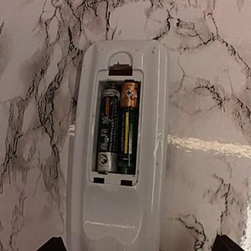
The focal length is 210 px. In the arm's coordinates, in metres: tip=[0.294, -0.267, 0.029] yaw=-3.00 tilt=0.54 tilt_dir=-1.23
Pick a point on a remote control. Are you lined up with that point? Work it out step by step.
Remote control: pixel (120, 229)
Spot straight below the gripper: (139, 248)
Offset right in the picture ≈ -0.009 m
Offset up in the picture ≈ 0.009 m
Picture right, in the arm's axes = (cos(yaw), sin(yaw)) = (cos(-3.00), sin(-3.00)) = (-0.990, -0.141)
Picture up, in the arm's axes = (-sin(yaw), cos(yaw)) = (0.141, -0.990)
Move = offset right × picture right + offset up × picture up = -0.009 × (-0.990, -0.141) + 0.009 × (0.141, -0.990) = (0.010, -0.008) m
New position = tip + move = (0.294, -0.267) + (0.010, -0.008) = (0.304, -0.275) m
Length of the move = √(0.010² + (-0.008)²) = 0.013 m
Lined up (within 0.02 m)? 0.013 < 0.02, so yes
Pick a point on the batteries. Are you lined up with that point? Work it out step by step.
Batteries: pixel (117, 135)
Spot straight below the gripper: (139, 248)
Offset right in the picture ≈ -0.009 m
Offset up in the picture ≈ 0.055 m
Picture right, in the arm's axes = (cos(yaw), sin(yaw)) = (cos(-3.00), sin(-3.00)) = (-0.990, -0.141)
Picture up, in the arm's axes = (-sin(yaw), cos(yaw)) = (0.141, -0.990)
Move = offset right × picture right + offset up × picture up = -0.009 × (-0.990, -0.141) + 0.055 × (0.141, -0.990) = (0.017, -0.053) m
New position = tip + move = (0.294, -0.267) + (0.017, -0.053) = (0.311, -0.320) m
Length of the move = √(0.017² + (-0.053)²) = 0.056 m
Lined up (within 0.02 m)? 0.056 ≥ 0.02, so no
